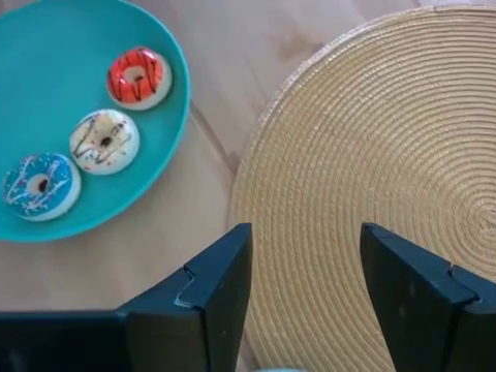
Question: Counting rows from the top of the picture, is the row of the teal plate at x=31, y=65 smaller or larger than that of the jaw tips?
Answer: smaller

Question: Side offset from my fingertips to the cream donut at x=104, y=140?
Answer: left by 13.5cm

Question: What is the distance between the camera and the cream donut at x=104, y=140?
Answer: approximately 23.6cm

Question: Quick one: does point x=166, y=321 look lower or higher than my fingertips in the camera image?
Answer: lower

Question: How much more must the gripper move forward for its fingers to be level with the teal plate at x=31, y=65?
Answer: approximately 19.4cm

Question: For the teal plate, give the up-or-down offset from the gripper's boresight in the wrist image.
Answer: up by 5.2cm

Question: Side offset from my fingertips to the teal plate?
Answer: left by 21.6cm

